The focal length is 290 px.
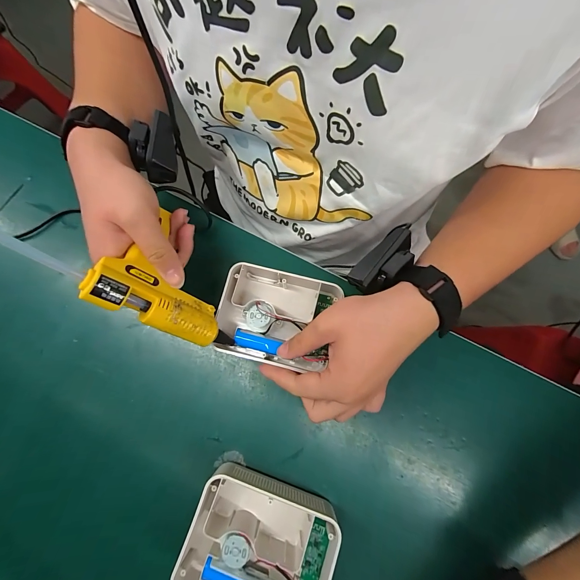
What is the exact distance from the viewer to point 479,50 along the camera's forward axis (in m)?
0.165

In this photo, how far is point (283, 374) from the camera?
272mm

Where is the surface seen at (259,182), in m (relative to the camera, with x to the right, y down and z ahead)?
(-0.038, -0.133, 0.356)

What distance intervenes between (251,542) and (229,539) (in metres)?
0.019

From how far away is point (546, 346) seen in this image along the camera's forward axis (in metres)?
0.606

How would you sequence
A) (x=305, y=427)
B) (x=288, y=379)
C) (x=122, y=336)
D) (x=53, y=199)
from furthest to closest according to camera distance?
1. (x=53, y=199)
2. (x=122, y=336)
3. (x=305, y=427)
4. (x=288, y=379)

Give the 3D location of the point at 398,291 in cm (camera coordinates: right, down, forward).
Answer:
(9.1, 0.1, 23.9)

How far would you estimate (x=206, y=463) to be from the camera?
30.0cm

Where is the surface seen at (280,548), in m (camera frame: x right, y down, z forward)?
(-0.009, 0.244, 0.270)

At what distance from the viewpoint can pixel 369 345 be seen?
0.234 meters

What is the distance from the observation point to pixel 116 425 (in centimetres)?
31.6

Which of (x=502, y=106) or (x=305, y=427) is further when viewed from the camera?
(x=305, y=427)

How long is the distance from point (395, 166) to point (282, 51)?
12.0cm

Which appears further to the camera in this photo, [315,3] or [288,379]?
[288,379]

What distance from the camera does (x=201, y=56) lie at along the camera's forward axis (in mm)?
228

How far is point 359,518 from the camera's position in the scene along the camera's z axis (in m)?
0.288

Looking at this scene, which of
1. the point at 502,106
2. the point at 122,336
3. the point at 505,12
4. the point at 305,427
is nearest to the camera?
the point at 505,12

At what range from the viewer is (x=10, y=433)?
12.46 inches

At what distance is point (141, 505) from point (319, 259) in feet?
1.187

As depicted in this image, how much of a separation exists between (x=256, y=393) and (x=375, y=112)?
28.8 cm

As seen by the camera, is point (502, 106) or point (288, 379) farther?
point (288, 379)

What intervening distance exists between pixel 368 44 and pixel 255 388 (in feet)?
1.025

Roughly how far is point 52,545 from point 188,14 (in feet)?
1.612
